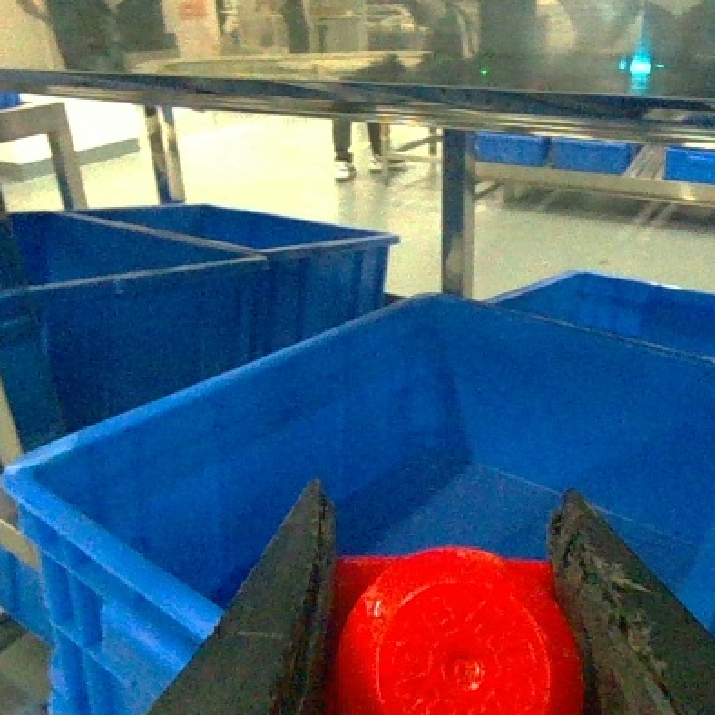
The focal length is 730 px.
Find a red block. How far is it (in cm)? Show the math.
Pixel: (454, 665)
Edges: (334, 655), (579, 655)
Span in pixels = 579 − 334 = 245 px
Actual span ≈ 2.6 cm
Depth = focal length × actual span ÷ span in pixels = 730 × 2.6 ÷ 245 = 7.7 cm
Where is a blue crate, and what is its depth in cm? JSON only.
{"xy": [381, 440], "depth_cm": 67.8}
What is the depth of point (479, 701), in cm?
7.2
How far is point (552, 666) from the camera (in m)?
0.074
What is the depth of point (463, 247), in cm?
112.1
